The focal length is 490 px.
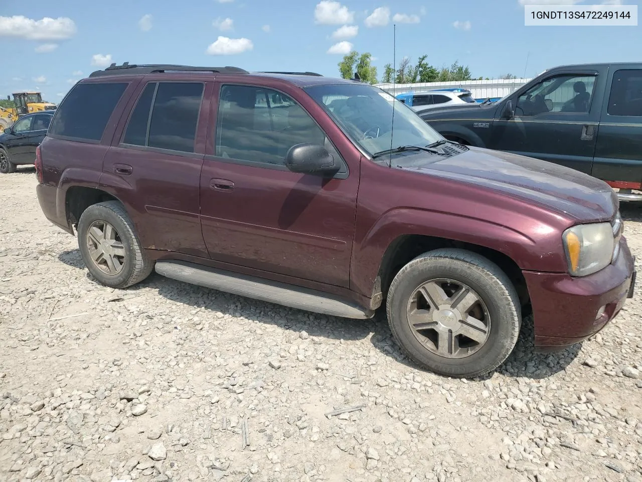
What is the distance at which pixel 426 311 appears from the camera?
122 inches

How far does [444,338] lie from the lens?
120 inches

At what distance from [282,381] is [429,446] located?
1.02 meters

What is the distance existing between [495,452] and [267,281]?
1.94m

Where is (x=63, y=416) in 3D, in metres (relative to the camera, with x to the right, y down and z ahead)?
(-1.50, 1.02, 2.83)

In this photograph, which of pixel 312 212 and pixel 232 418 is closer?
pixel 232 418

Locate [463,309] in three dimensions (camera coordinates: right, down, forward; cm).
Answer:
(86, 42, 295)

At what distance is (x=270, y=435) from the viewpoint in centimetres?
266

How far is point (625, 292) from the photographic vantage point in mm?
2912

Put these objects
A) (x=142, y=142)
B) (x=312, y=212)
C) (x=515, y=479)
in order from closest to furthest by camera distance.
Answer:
1. (x=515, y=479)
2. (x=312, y=212)
3. (x=142, y=142)

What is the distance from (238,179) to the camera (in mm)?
3547

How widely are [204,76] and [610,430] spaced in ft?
12.0

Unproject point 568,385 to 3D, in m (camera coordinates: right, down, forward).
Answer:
(1.53, 0.89, 3.01)

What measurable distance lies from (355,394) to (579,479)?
1.24m

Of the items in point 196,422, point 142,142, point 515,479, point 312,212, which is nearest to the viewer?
point 515,479

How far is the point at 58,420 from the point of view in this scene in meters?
2.80

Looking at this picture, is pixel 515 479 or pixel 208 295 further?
pixel 208 295

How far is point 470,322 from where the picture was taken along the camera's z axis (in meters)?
2.96

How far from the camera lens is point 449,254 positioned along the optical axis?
2947mm

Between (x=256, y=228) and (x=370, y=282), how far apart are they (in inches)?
36.6

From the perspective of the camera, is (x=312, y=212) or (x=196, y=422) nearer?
(x=196, y=422)

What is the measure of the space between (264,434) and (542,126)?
585 cm

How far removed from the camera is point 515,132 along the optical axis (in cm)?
684
